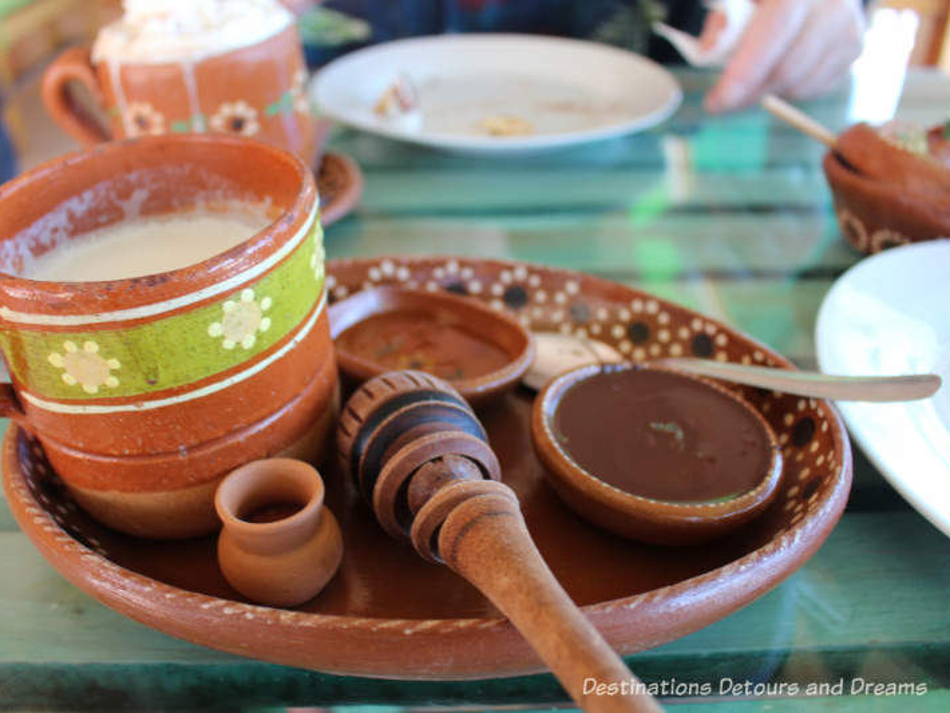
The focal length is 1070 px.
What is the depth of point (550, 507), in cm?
37.0
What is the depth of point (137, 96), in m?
0.507
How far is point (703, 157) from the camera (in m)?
0.663
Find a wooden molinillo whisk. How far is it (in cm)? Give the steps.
Location: (471, 522)
Edge pixels: (361, 385), (624, 709)
Span in pixels = √((624 − 361)² + (709 − 385)²) = 417 px
Physical span ≈ 12.4 cm
Distance = focal length × physical span / span in pixels = 1070 × 12.4 / 417 = 31.8 cm
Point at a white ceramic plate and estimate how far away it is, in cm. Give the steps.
Location: (501, 90)
Edge pixels: (311, 87), (680, 95)
Span in pixels = √((680 − 311)² + (95 − 87)²) = 369 px
Physical span ≈ 25.8 cm
Distance = focal length × physical span / span in pixels = 1070 × 25.8 / 369 = 74.8 cm
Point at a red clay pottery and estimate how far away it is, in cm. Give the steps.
Location: (430, 597)
Edge pixels: (75, 583), (844, 450)
Span in pixels = √((844 − 75)² + (583 − 450)²) = 780 px
Physical span ≈ 25.2 cm
Distance = focal length × physical span / span in pixels = 1070 × 25.2 / 780 = 34.6 cm
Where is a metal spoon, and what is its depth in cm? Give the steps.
Location: (740, 373)
Edge pixels: (539, 353), (937, 389)
Span in pixels = √((937 − 539)² + (389 − 353)²) = 400 px
Physical span ≈ 14.4 cm
Distance = focal length × physical span / span in pixels = 1070 × 14.4 / 400 = 38.5 cm
